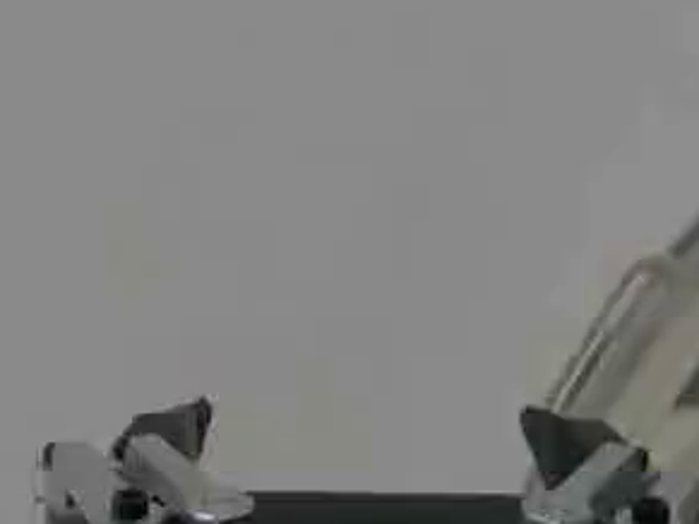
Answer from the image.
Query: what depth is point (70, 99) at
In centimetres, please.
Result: 60.3 centimetres
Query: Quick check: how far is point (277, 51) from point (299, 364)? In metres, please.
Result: 0.244 metres
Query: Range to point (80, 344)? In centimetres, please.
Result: 59.9 centimetres
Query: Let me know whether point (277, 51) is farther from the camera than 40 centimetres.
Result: Yep
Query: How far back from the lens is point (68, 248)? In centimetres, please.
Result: 60.0 centimetres
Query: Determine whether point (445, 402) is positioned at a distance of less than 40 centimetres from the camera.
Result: Nope
